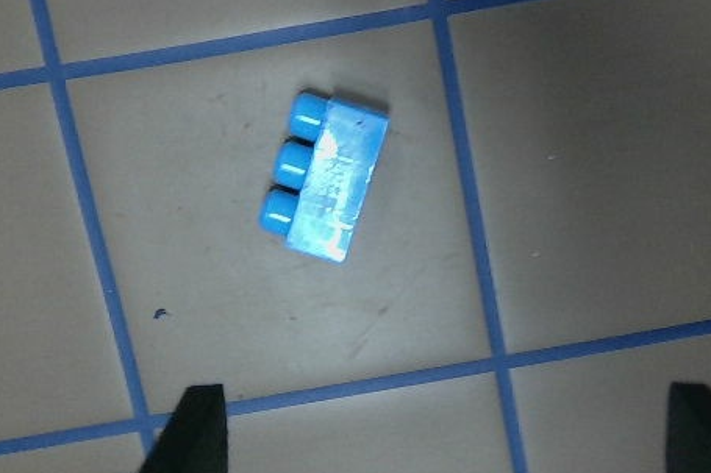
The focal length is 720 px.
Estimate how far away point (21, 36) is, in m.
0.442
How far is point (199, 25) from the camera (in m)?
0.444
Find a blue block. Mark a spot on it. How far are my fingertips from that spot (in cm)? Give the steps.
Where the fingertips would meet: pixel (451, 396), depth ≈ 16.0 cm
Blue block: pixel (330, 169), depth ≈ 42.6 cm
Ahead = object depth − fingertip depth = 42.6 − 16.0 = 26.6 cm
Right of the fingertips ≈ -5.0 cm
Down from the fingertips ≈ -3.9 cm
Total distance = √(ahead² + right² + down²) = √(26.6² + (-5.0)² + (-3.9)²) = 27.3 cm
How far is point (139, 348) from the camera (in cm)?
47.3
